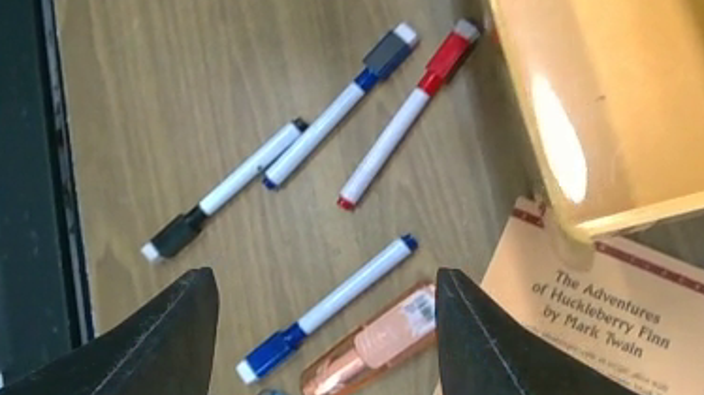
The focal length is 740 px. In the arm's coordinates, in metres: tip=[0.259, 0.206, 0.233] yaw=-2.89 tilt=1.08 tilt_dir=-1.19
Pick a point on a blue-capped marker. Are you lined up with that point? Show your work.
Blue-capped marker: at (283, 345)
Spot straight below the gripper: (452, 313)
Error right in the image ≈ -0.083 m
Error up in the image ≈ -0.015 m
Image right, in the arm's axes = (cos(yaw), sin(yaw)) = (cos(-2.89), sin(-2.89)) = (-0.969, -0.249)
Image up, in the arm's axes = (-sin(yaw), cos(yaw)) = (0.249, -0.969)
Move = error right × image right + error up × image up = -0.083 × (-0.969, -0.249) + (-0.015) × (0.249, -0.969) = (0.077, 0.035) m
Target = tip + move = (0.259, 0.206) + (0.077, 0.035) = (0.336, 0.241) m
Length of the move = √(0.077² + 0.035²) = 0.085 m
Lined up (within 0.02 m)? 0.085 ≥ 0.02, so no
